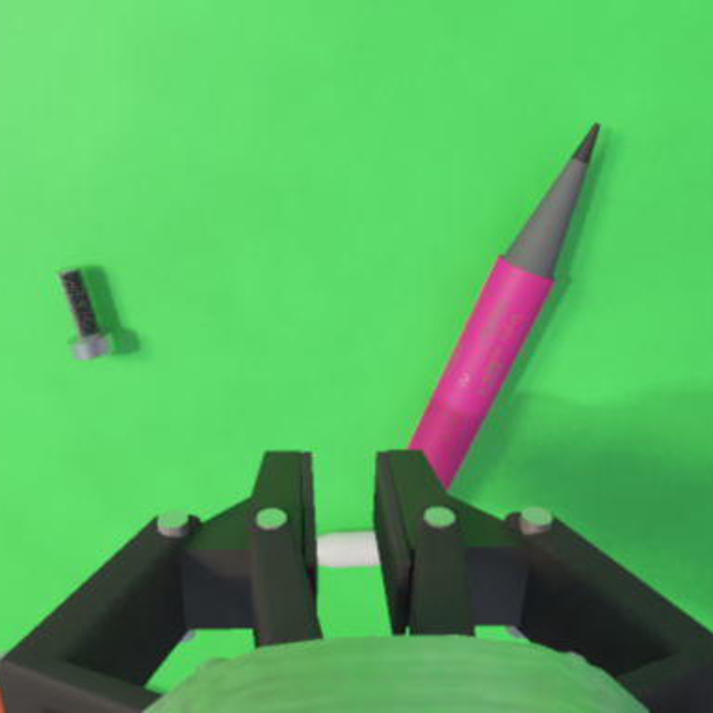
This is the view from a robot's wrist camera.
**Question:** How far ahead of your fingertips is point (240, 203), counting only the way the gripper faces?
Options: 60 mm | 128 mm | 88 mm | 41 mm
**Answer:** 60 mm

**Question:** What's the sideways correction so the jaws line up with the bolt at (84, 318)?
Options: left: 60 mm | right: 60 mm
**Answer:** left: 60 mm

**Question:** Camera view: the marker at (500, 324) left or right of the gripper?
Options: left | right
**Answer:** right

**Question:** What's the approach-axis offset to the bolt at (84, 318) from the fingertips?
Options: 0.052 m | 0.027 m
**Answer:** 0.052 m

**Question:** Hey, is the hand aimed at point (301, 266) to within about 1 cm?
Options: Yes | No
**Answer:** No

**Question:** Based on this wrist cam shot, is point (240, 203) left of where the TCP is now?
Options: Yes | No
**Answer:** Yes

